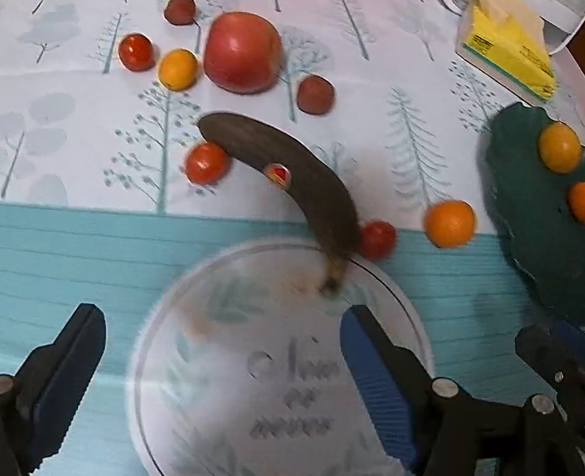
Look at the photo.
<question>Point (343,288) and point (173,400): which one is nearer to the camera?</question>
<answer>point (173,400)</answer>
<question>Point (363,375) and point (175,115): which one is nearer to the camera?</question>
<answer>point (363,375)</answer>
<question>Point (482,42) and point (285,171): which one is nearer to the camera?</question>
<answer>point (285,171)</answer>
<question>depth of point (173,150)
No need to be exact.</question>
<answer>26 cm</answer>
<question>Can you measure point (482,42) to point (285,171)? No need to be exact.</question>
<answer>32 cm</answer>
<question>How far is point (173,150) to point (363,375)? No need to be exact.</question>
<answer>22 cm</answer>
